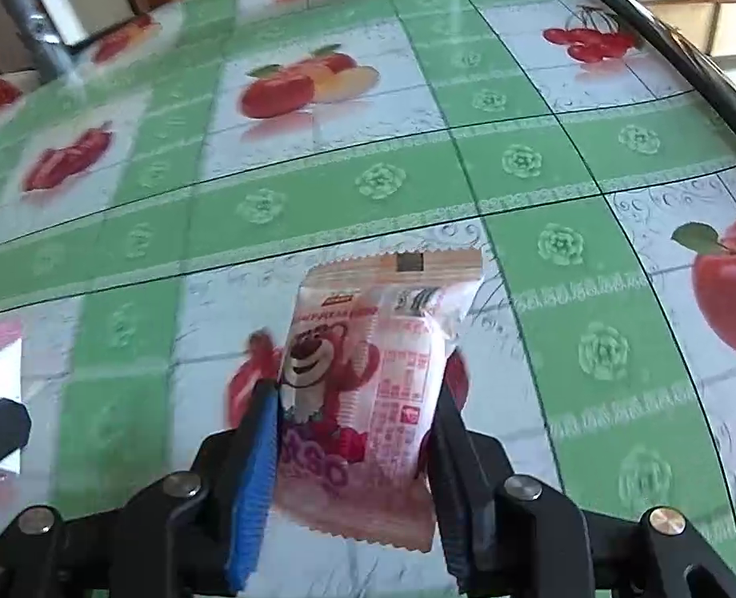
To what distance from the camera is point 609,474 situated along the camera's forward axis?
0.450ft

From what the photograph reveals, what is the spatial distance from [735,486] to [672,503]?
0.085 feet

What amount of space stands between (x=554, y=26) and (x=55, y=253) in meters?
0.350

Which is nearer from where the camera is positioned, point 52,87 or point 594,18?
point 594,18

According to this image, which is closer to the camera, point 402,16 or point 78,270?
point 78,270

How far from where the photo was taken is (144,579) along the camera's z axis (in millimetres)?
53

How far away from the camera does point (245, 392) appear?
0.177m

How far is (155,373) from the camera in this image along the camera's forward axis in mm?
188

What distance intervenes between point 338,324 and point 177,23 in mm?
434

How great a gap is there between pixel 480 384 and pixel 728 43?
1832 mm

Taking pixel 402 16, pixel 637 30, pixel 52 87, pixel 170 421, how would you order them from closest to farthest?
pixel 170 421 → pixel 637 30 → pixel 402 16 → pixel 52 87

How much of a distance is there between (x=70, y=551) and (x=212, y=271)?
0.161 metres

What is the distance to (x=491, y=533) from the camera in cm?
7.0

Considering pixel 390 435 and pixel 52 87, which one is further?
pixel 52 87

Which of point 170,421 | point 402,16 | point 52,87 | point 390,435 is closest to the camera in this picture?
point 390,435

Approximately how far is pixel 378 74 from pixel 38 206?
24.2 centimetres

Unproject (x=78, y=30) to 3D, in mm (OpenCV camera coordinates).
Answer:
(-864, -796, 1123)

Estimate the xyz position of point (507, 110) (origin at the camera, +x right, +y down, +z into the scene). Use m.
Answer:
(0.074, -0.098, 0.238)

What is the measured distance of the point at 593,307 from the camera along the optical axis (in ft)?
0.557

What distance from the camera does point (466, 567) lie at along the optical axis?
0.067m

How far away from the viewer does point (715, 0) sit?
1.057 meters

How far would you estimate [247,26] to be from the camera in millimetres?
359

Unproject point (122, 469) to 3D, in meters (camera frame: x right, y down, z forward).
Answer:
(-0.094, 0.067, 0.166)
